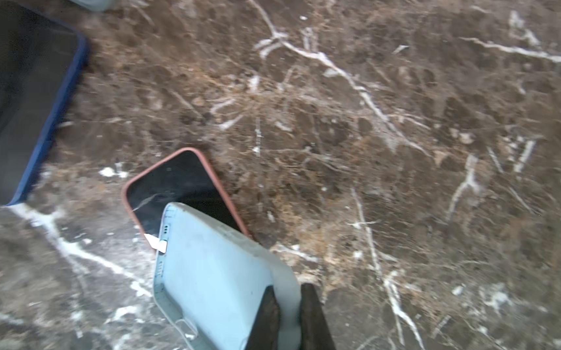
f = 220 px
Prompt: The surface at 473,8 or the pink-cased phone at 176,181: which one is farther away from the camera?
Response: the surface at 473,8

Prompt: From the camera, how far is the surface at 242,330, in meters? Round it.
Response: approx. 0.12 meters

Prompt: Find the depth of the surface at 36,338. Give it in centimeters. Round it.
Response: approx. 20 centimeters

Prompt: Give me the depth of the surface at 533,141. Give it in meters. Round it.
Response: approx. 0.22 meters

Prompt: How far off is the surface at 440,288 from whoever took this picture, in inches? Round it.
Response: approx. 9 inches

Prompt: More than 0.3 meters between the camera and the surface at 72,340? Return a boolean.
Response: false

